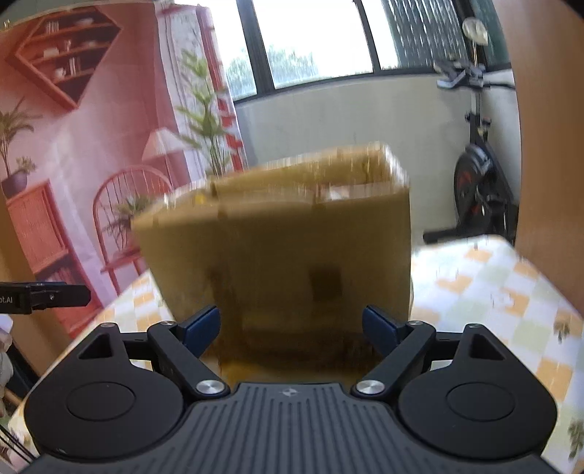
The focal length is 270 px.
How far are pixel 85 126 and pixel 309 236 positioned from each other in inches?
43.54

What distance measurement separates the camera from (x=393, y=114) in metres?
1.405

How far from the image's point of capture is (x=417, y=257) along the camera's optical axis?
490mm

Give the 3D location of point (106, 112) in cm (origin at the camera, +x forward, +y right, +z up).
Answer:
(84.3, -76.3, 53.8)

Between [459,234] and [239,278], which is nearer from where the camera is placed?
[239,278]

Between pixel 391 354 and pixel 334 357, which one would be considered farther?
pixel 334 357

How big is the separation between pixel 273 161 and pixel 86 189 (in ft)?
3.670

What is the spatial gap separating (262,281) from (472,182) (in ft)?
4.392

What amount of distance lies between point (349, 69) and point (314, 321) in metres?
1.727

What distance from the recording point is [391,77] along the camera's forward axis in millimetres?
1328

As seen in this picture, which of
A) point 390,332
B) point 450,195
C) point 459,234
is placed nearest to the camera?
point 390,332

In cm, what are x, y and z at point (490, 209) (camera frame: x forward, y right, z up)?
(75.4, 69.2, 11.5)

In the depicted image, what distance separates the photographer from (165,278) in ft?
0.988

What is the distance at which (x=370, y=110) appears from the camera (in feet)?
4.677

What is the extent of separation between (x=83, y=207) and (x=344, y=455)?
1.157 m

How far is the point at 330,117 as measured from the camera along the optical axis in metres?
1.488

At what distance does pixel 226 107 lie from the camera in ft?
4.373

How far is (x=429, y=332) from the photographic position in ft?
0.262

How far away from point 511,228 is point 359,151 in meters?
0.917

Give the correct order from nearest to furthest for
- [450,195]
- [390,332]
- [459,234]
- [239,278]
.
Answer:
[390,332], [239,278], [459,234], [450,195]

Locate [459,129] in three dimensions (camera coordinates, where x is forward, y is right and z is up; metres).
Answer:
(1.338, 1.041, 0.694)

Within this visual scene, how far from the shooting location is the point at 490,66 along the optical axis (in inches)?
42.78
